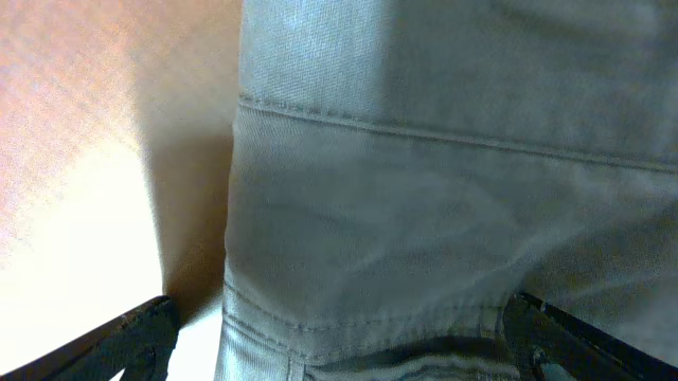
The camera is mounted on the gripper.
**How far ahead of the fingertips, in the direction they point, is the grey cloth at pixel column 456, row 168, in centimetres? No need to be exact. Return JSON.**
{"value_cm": 1}

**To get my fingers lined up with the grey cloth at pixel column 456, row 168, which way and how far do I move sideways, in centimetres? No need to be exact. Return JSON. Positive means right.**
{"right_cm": 3}

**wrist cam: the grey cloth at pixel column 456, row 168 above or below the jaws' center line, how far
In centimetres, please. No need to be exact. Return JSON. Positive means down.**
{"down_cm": -4}

